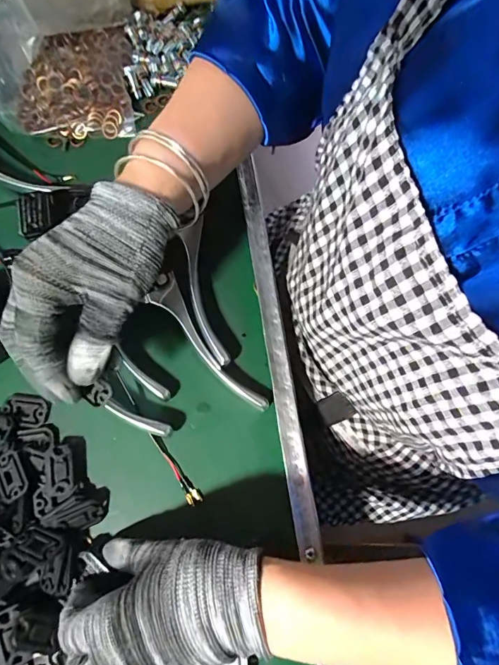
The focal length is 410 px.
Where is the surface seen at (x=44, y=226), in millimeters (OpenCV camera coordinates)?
(-172, -88, 330)

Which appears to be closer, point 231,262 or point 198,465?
point 198,465

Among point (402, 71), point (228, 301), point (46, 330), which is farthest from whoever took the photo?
point (228, 301)

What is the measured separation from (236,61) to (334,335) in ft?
0.611

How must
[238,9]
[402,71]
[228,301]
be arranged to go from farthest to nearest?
[228,301] > [238,9] > [402,71]

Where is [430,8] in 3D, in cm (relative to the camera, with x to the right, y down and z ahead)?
(7.9, -14.3, 19.0)

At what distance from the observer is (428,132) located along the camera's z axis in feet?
0.650

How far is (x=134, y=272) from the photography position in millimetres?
228

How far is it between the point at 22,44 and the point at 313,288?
361 mm

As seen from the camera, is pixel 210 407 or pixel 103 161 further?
pixel 103 161

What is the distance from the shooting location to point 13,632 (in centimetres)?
25.6

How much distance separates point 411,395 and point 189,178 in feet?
0.606

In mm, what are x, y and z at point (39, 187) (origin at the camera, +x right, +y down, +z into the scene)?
(-199, -136, 373)

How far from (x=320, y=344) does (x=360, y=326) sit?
0.059 meters

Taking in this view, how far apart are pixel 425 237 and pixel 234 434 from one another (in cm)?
21.3

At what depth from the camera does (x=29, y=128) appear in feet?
1.329

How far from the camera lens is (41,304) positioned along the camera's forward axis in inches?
8.48

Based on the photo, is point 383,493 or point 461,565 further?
point 383,493

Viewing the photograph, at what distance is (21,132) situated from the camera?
39.8cm

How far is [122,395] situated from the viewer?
0.321 metres

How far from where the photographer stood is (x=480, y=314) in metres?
0.180

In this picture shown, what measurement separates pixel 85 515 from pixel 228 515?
109 millimetres

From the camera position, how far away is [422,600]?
0.227 metres
